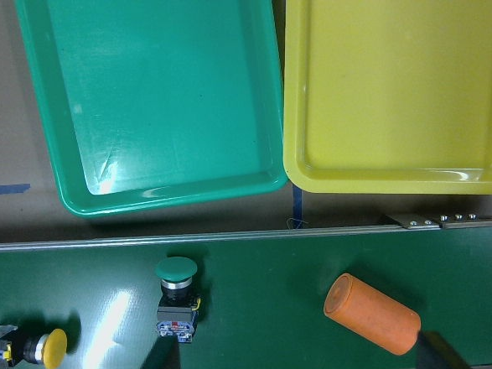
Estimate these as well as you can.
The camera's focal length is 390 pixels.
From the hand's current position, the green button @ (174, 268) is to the left.
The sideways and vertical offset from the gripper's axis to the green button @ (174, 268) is 0.100 meters left and 0.029 meters down.
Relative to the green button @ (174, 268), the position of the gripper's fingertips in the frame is lower.
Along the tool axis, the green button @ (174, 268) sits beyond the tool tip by 0.207 meters.
